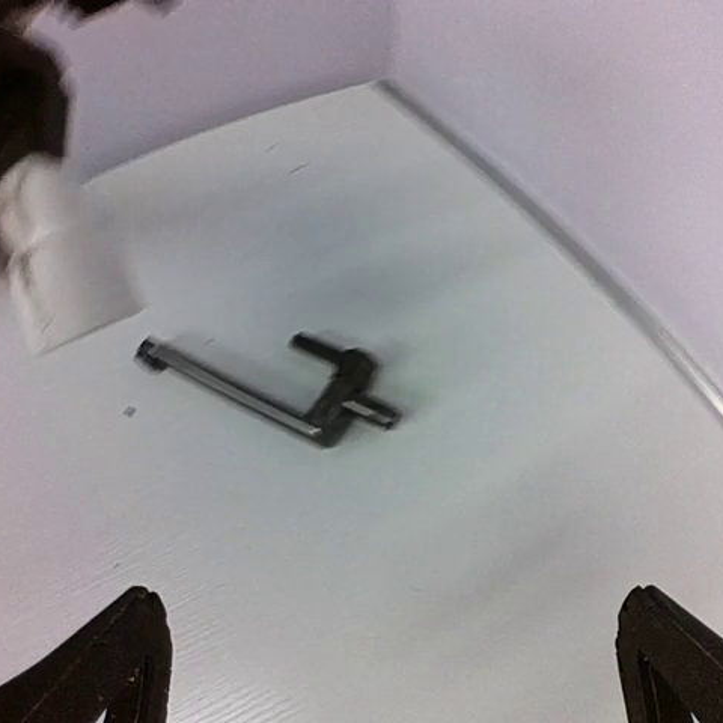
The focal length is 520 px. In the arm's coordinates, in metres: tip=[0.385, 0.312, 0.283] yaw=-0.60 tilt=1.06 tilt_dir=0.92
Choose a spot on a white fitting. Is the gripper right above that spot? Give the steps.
White fitting: at (71, 282)
Going straight down, the gripper lands at: (372, 658)
Gap right in the picture ≈ -0.093 m
Gap up in the picture ≈ 0.074 m
Picture right, in the arm's axes = (cos(yaw), sin(yaw)) = (cos(-0.60), sin(-0.60)) = (0.825, -0.565)
Picture up, in the arm's axes = (-sin(yaw), cos(yaw)) = (0.565, 0.825)
Move = gap right · picture right + gap up · picture up = -0.093 · (0.825, -0.565) + 0.074 · (0.565, 0.825) = (-0.035, 0.114) m
Target = tip + move = (0.385, 0.312) + (-0.035, 0.114) = (0.350, 0.426) m
Distance to move = √((-0.035)² + 0.114²) = 0.119 m
Lined up (within 0.02 m)? 0.119 ≥ 0.02, so no
